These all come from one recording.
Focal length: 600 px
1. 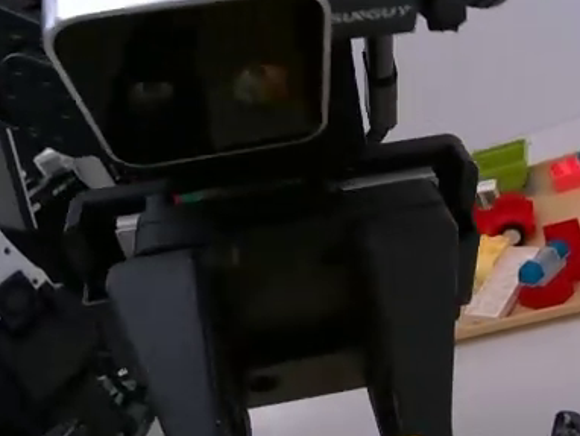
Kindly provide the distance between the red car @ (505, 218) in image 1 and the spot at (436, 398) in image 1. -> about 50.4 cm
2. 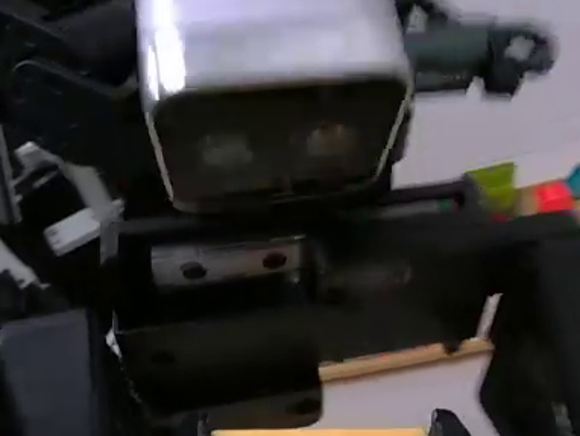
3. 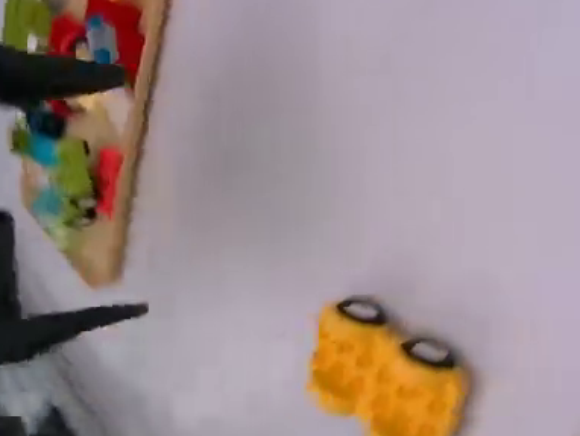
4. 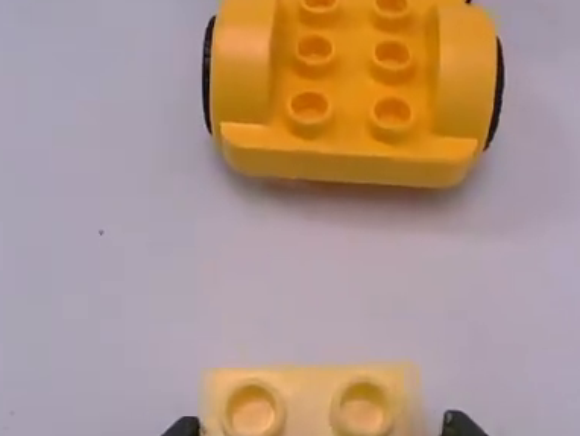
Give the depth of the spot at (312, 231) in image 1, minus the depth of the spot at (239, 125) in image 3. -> -29.4 cm
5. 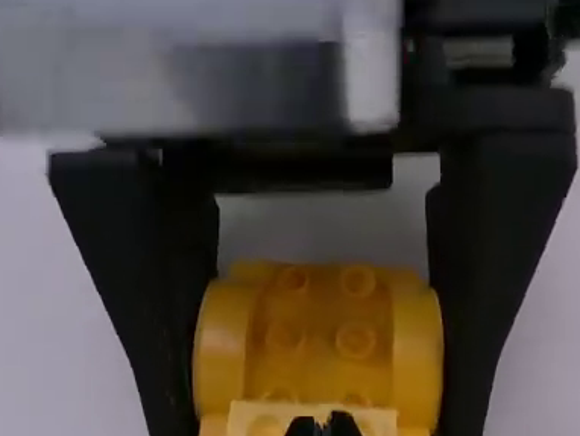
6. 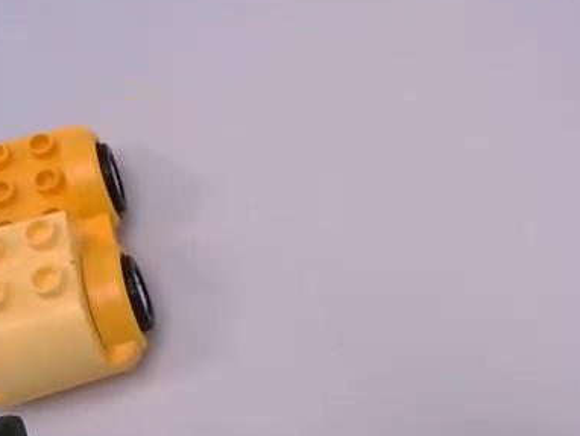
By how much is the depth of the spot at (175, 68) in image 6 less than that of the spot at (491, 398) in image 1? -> 15.9 cm
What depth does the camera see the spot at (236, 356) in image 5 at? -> about 12.8 cm
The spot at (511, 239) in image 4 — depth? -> about 12.7 cm
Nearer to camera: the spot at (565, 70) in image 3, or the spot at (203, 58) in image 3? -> the spot at (565, 70) in image 3
